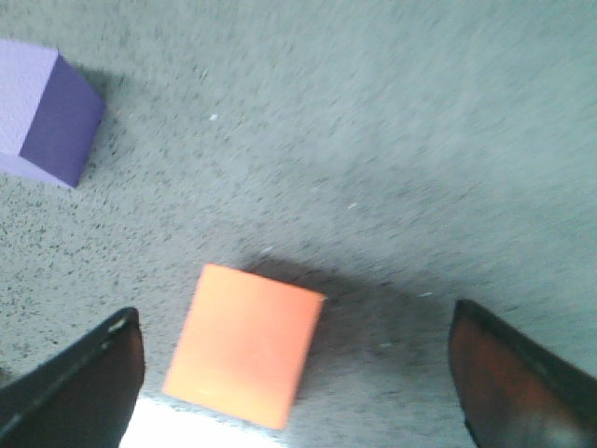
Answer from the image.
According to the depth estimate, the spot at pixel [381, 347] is 27.0 centimeters from the camera.
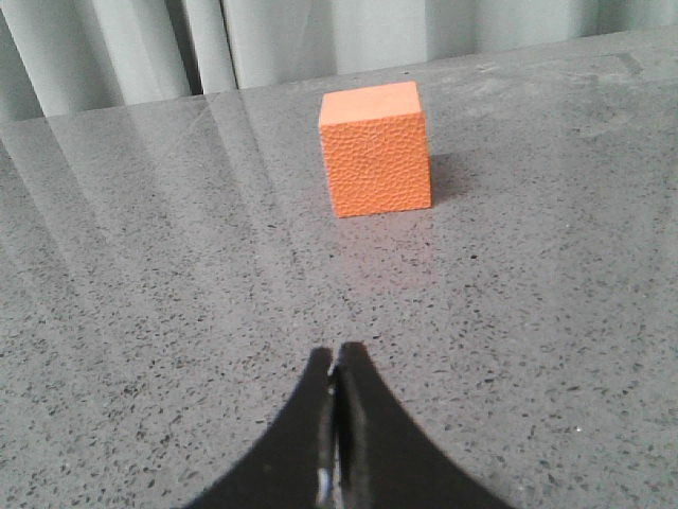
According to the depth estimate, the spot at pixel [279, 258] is 29.0 centimeters from the camera.
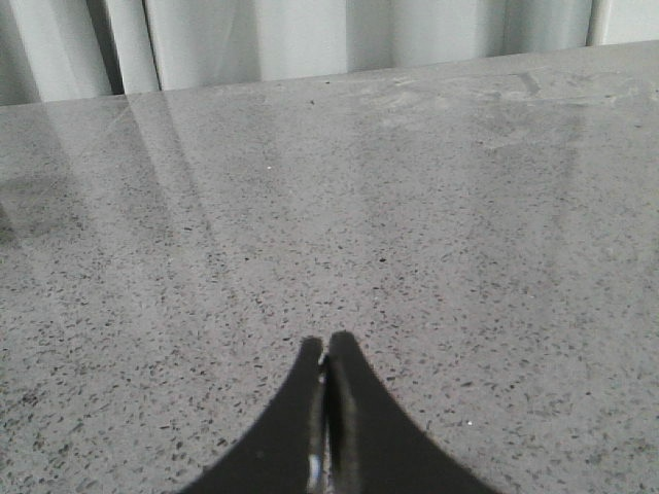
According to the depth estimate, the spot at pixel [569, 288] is 23.4 centimeters from the camera.
